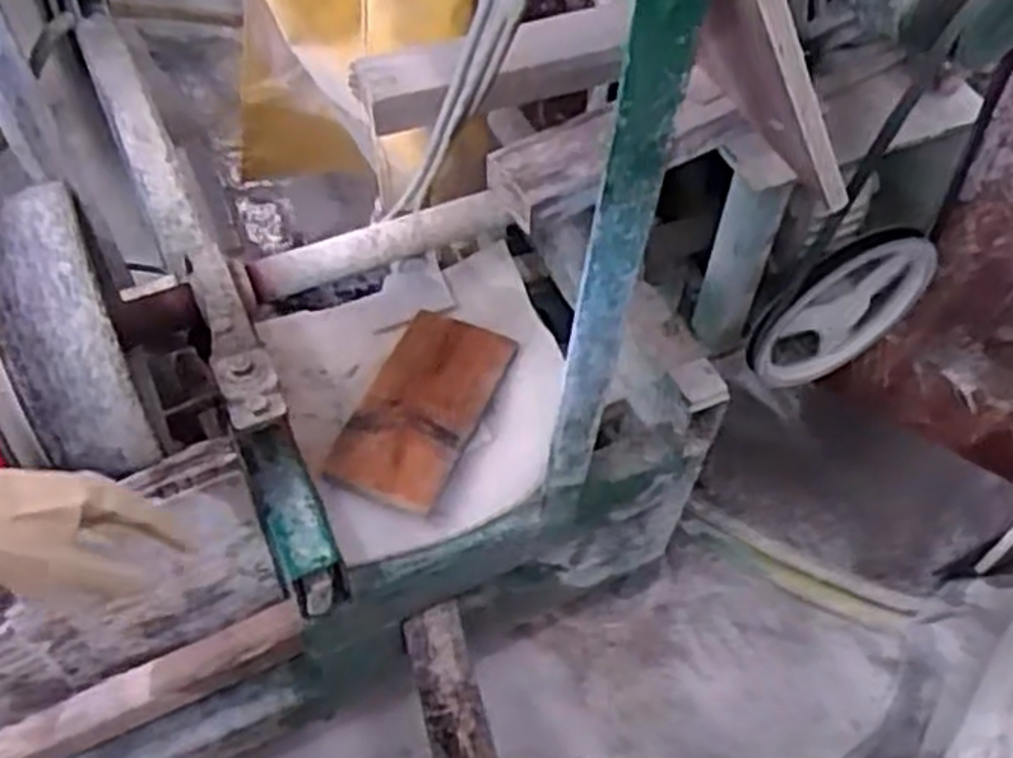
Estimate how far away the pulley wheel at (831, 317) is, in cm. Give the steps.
Opposite edges: (764, 383), (924, 235)
Actual size: about 22.6 cm
Apparent size = sqrt((924 - 764)^2 + (383 - 235)^2) = 218 px
Focal length: about 970 px
Depth = focal length * actual size / apparent size = 970 * 22.6 / 218 = 100.6 cm
